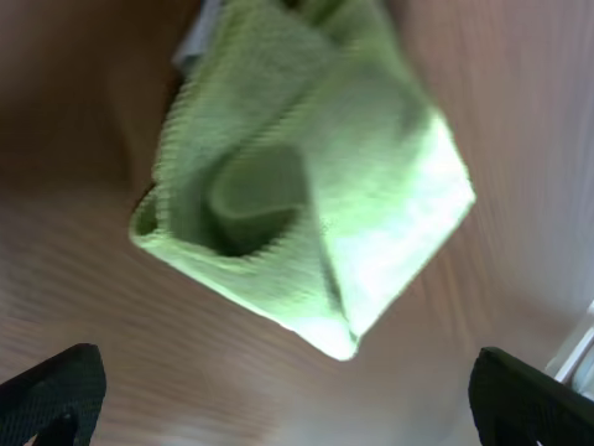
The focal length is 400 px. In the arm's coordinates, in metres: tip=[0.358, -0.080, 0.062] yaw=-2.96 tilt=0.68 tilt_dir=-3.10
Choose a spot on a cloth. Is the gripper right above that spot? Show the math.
Cloth: pixel (308, 200)
Where the gripper would land: (192, 275)
Error right in the image ≈ 0.041 m
Error up in the image ≈ 0.015 m
Image right, in the arm's axes = (cos(yaw), sin(yaw)) = (cos(-2.96), sin(-2.96)) = (-0.984, -0.181)
Image up, in the arm's axes = (-sin(yaw), cos(yaw)) = (0.181, -0.984)
Move = error right · image right + error up · image up = 0.041 · (-0.984, -0.181) + 0.015 · (0.181, -0.984) = (-0.038, -0.022) m
Target = tip + move = (0.358, -0.080) + (-0.038, -0.022) = (0.320, -0.102) m
Distance to move = √((-0.038)² + (-0.022)²) = 0.044 m
Lined up (within 0.02 m)? 0.044 ≥ 0.02, so no
